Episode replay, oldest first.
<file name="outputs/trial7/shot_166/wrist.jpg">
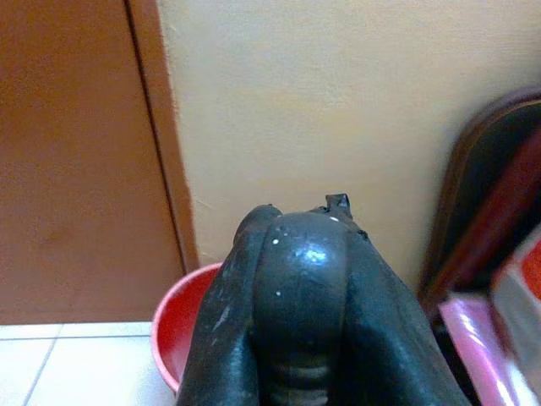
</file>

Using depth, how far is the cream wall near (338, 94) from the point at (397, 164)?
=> approx. 158 mm
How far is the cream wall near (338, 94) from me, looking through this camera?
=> approx. 465 mm
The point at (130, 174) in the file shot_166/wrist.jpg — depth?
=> approx. 561 mm
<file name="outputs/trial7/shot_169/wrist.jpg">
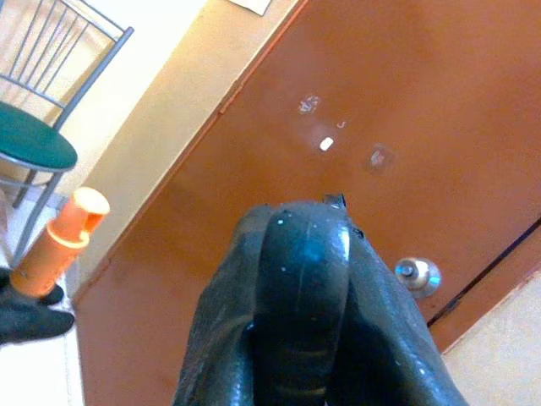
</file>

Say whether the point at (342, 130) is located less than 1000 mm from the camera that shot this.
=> yes
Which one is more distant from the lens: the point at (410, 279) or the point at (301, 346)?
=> the point at (410, 279)
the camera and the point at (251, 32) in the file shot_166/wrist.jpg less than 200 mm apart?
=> no
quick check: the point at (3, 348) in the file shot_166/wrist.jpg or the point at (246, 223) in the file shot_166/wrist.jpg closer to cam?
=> the point at (246, 223) in the file shot_166/wrist.jpg
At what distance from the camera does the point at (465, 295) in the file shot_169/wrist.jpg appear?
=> approx. 468 mm
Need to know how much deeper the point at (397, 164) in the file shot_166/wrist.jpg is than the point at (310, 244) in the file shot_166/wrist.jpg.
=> approx. 479 mm
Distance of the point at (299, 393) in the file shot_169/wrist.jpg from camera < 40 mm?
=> no
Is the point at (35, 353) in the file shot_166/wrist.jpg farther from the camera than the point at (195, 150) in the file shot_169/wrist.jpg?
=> no
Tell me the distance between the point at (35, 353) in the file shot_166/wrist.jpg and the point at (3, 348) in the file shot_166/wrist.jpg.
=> approx. 84 mm
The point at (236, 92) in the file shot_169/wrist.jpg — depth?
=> approx. 1009 mm
